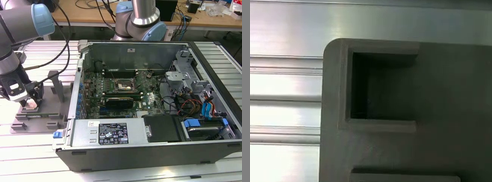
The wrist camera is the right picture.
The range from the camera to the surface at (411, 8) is 170mm.
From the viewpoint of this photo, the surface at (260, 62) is 172mm away.
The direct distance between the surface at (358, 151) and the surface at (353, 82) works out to 47mm.
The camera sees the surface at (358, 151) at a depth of 161mm.
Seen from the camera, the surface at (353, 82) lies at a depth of 130mm.
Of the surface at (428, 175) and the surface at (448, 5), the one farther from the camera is the surface at (448, 5).
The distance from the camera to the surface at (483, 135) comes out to 159mm.
